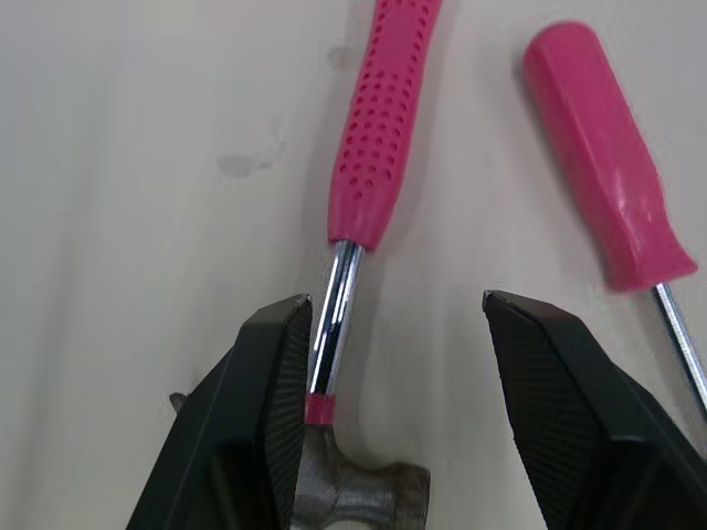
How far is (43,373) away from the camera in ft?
0.421

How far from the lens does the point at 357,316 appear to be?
12.7 centimetres

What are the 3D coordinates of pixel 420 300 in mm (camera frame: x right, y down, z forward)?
(19, 11, 127)

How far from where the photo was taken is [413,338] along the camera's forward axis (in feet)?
0.408

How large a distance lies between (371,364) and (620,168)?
88 millimetres

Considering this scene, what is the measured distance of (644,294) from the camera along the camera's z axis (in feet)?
0.409

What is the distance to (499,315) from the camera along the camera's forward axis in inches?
3.79

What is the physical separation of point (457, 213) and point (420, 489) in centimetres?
7.8

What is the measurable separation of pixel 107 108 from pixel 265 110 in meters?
0.055

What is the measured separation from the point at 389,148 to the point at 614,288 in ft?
0.257

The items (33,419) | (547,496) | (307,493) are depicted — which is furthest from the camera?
(33,419)

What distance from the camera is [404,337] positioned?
0.408ft

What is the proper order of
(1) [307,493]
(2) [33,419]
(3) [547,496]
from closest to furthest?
(3) [547,496]
(1) [307,493]
(2) [33,419]

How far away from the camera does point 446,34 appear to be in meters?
0.149

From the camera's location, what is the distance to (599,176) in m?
0.119

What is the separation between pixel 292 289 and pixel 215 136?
0.194 feet

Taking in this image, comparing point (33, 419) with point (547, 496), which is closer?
point (547, 496)

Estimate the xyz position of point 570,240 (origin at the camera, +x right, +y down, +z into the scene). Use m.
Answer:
(0.066, -0.008, 0.130)

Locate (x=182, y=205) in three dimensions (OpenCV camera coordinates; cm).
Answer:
(-5.5, -1.9, 13.9)

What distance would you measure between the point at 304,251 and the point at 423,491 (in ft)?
0.242

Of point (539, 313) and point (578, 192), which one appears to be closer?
point (539, 313)

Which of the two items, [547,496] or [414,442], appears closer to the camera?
[547,496]

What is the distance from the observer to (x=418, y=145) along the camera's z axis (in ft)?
0.460
